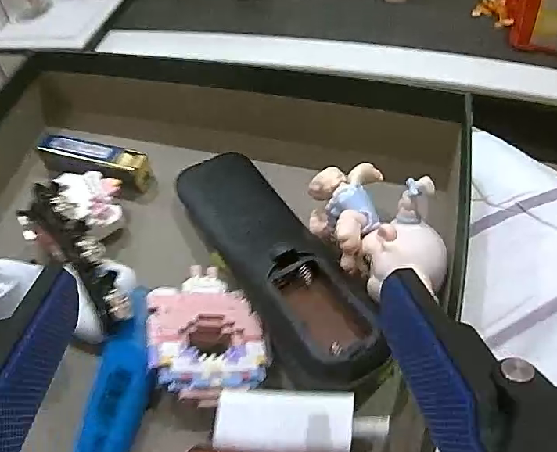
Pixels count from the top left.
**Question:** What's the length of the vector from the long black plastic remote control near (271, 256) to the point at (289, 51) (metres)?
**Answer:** It's about 0.697m.

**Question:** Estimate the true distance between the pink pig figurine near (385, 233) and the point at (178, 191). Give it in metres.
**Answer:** It comes to 0.117m.

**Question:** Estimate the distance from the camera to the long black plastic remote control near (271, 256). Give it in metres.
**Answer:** It's roughly 0.215m from the lens.

